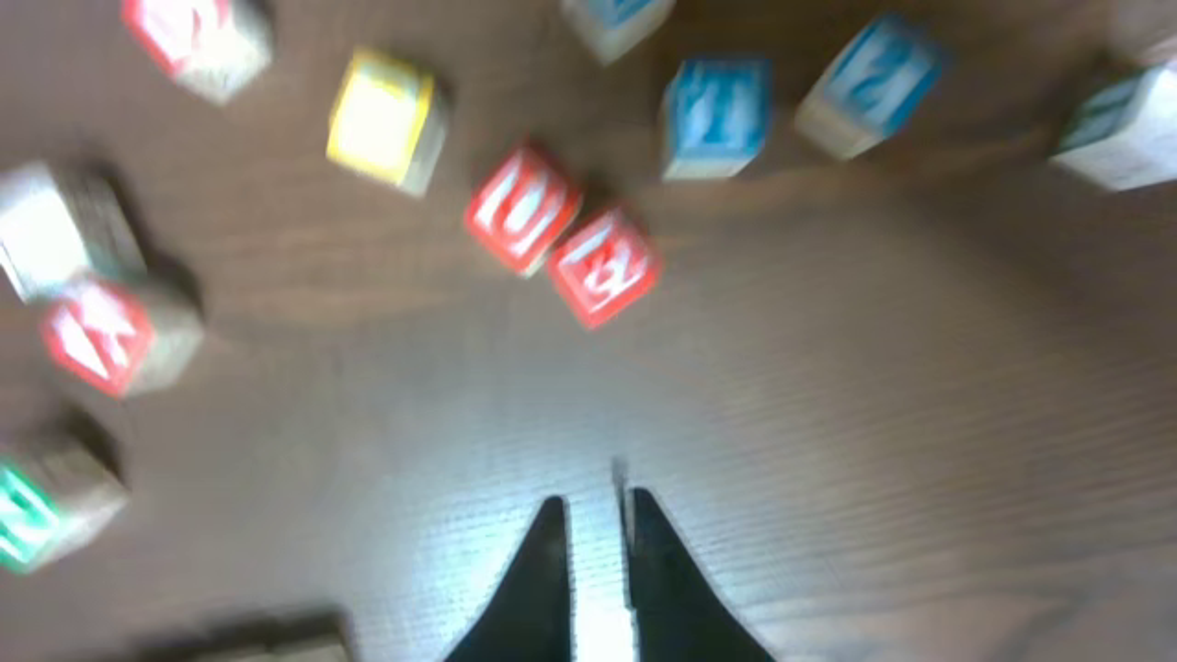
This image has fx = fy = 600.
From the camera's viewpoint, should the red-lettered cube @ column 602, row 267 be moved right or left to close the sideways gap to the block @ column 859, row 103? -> right
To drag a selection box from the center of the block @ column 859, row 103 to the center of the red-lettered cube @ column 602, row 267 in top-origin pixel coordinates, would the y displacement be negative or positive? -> positive
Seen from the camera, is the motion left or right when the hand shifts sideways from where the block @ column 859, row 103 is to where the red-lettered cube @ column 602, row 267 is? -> left
